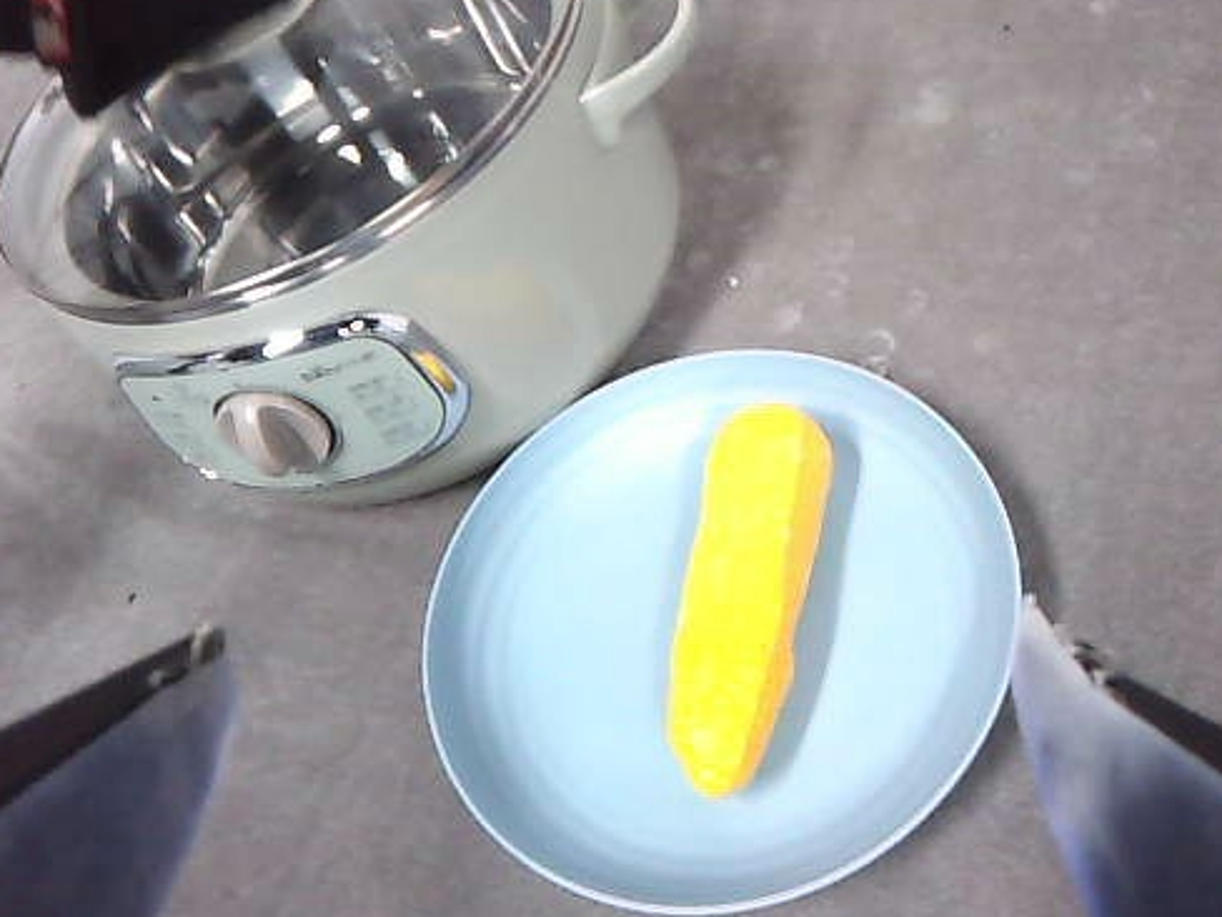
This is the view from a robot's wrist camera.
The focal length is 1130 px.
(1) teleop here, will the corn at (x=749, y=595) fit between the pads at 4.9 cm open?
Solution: Yes
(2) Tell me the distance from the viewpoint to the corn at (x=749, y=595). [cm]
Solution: 35.0 cm
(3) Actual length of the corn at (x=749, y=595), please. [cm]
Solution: 13.0 cm
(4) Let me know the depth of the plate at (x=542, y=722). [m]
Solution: 0.384 m
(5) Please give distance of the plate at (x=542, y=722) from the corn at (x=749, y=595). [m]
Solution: 0.089 m
